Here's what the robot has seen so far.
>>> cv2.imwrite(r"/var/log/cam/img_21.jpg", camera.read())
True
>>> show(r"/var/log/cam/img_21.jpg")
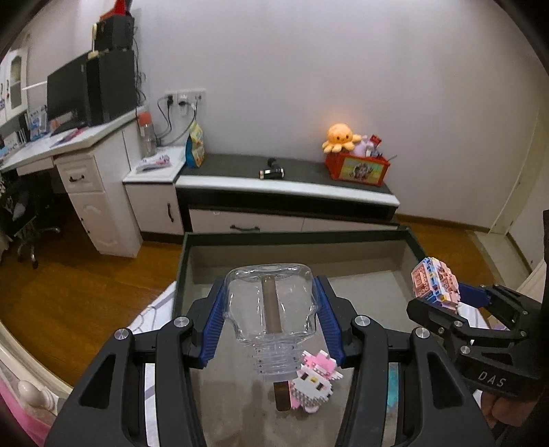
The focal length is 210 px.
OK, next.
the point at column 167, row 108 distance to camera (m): 0.96
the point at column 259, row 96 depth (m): 0.97
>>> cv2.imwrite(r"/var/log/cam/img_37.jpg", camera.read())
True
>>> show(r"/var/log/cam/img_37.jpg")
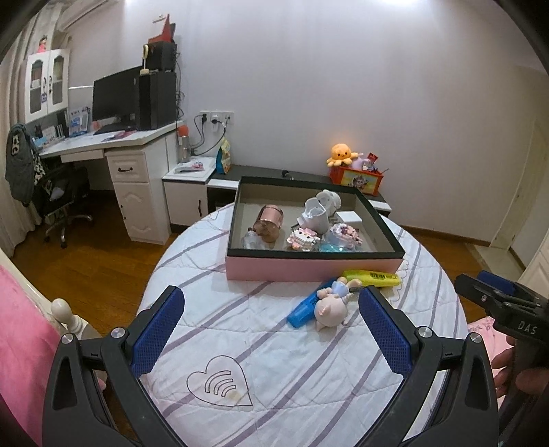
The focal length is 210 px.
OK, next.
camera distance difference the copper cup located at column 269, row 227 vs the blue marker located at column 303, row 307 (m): 0.09
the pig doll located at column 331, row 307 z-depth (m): 0.21
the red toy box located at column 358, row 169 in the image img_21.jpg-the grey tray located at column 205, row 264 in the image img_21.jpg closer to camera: grey tray
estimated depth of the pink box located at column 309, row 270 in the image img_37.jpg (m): 0.29
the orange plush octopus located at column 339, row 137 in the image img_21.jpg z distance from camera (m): 0.97
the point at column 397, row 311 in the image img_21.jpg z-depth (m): 0.21
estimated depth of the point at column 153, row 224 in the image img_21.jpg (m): 1.05
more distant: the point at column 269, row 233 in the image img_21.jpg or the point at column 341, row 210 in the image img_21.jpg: point at column 341, row 210 in the image img_21.jpg
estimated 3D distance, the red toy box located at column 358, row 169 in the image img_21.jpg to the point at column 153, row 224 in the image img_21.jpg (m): 1.16
